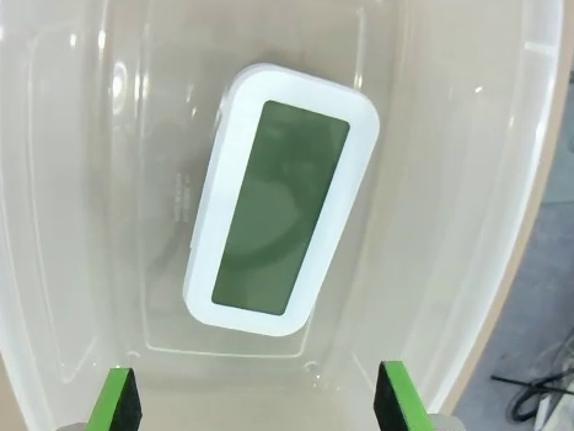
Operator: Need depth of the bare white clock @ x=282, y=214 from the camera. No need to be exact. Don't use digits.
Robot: Two hundred thirteen millimetres.
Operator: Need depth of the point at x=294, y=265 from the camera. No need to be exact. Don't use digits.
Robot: Two hundred twenty-five millimetres.
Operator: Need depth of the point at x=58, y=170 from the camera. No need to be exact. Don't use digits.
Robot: Two hundred millimetres.
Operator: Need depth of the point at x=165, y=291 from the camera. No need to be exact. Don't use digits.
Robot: Two hundred eighty millimetres.
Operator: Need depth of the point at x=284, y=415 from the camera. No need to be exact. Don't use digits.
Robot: Two hundred ninety-seven millimetres.
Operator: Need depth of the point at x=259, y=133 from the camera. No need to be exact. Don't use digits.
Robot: One hundred ninety-six millimetres.
